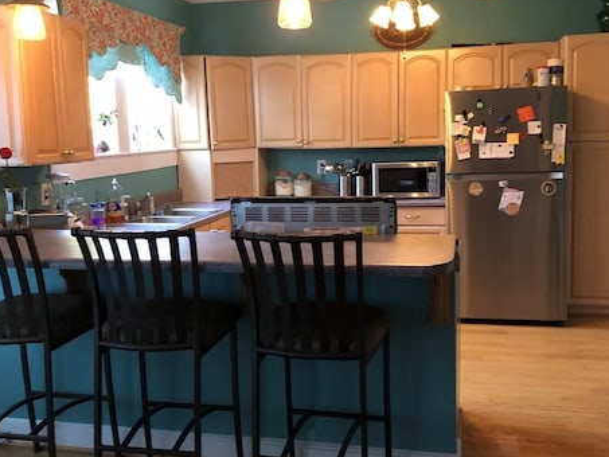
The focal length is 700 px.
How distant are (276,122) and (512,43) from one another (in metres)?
1.87

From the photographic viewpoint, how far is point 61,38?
3.44 metres

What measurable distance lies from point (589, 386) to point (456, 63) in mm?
2493

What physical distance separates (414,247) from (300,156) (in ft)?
10.7

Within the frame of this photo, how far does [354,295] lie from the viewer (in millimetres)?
2707

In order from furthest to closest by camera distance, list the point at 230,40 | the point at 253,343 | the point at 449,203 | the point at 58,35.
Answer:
the point at 230,40, the point at 449,203, the point at 58,35, the point at 253,343

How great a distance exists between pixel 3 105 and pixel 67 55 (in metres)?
0.46

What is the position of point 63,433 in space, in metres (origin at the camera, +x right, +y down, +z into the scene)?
(-1.07, 0.91, 3.11)

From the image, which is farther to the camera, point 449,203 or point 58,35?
point 449,203

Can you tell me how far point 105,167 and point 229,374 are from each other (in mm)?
2096

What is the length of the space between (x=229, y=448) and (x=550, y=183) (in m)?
2.83

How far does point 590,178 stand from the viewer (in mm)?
4812

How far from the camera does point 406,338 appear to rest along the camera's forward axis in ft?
8.88

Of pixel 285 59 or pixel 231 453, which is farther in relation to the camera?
pixel 285 59

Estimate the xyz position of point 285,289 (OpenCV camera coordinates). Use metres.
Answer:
(-0.06, 0.20, 2.24)

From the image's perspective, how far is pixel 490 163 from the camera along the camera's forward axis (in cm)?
466

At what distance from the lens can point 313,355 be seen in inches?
90.6

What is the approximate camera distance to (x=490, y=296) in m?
4.78

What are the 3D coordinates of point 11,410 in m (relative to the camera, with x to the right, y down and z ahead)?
(-1.18, 0.74, 2.84)

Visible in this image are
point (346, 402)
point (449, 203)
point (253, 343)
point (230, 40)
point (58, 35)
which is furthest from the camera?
point (230, 40)

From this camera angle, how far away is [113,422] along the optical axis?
2.89m

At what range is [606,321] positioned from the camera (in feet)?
15.8

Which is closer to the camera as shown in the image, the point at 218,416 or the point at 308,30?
the point at 218,416
